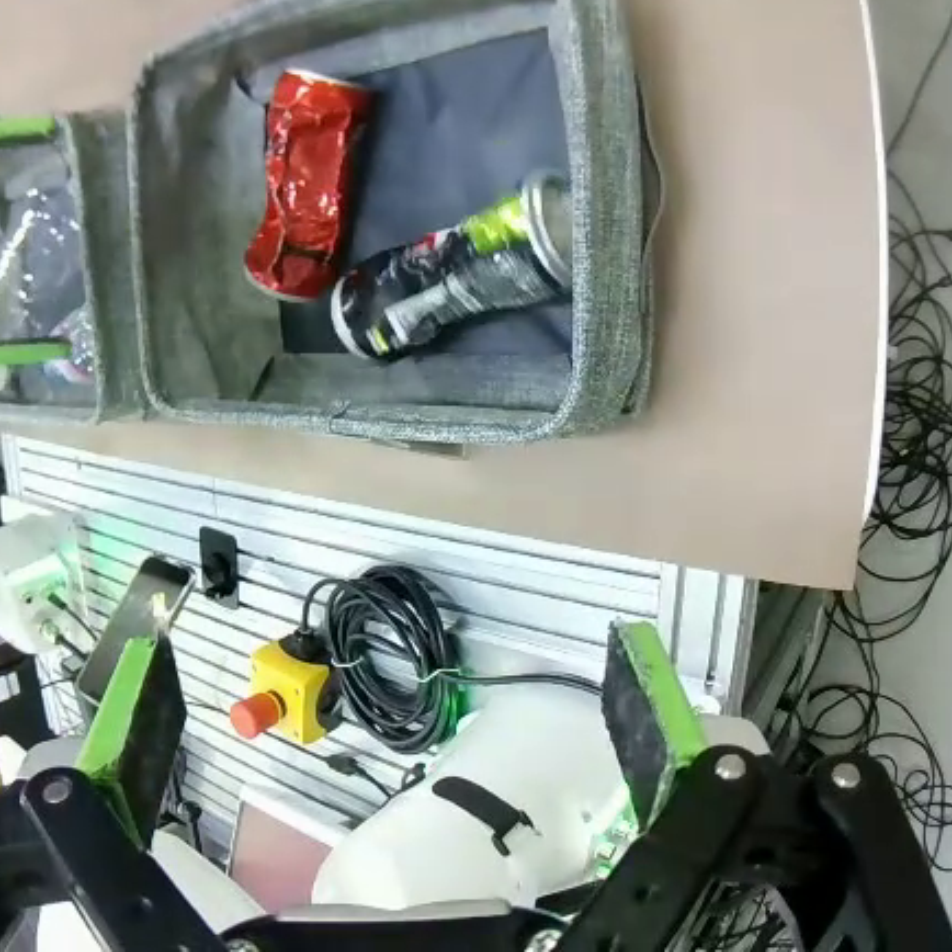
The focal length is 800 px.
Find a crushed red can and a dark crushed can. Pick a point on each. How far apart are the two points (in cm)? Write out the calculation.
Crushed red can: pixel (319, 112), depth ≈ 39.4 cm
Dark crushed can: pixel (505, 259), depth ≈ 34.9 cm
Difference across the image ≈ 12.6 cm
Depth difference = 39.4 - 34.9 = 4.5 cm
Total distance = √(difference across the image² + depth difference²) = √(12.6² + 4.5²) = 13.4 cm
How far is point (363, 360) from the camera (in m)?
0.460
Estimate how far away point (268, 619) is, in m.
0.793
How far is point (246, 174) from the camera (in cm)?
48.9
